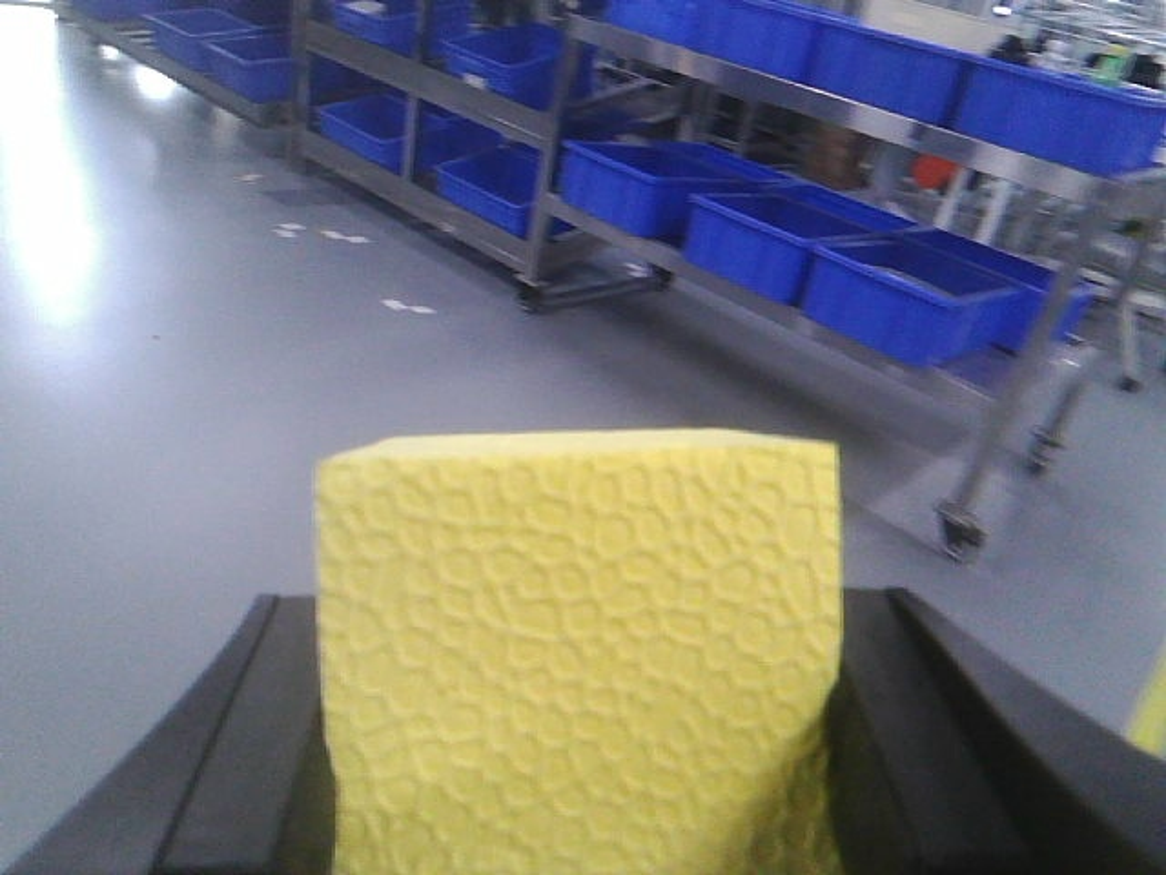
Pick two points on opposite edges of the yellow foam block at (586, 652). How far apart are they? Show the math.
Actual size ≈ 5.3 cm
Edges: (319, 652), (838, 652)
Apparent size = 838 - 319 = 519 px
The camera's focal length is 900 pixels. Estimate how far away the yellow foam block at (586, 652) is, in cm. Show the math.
Distance from the camera = focal length · actual size / apparent size = 900 · 5.3 / 519 = 9.2 cm
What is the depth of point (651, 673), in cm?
9.1
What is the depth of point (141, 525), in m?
1.635
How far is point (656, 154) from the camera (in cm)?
274.4
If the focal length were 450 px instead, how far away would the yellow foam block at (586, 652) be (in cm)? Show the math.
Distance from the camera = focal length · actual size / apparent size = 450 · 5.3 / 519 = 4.6 cm
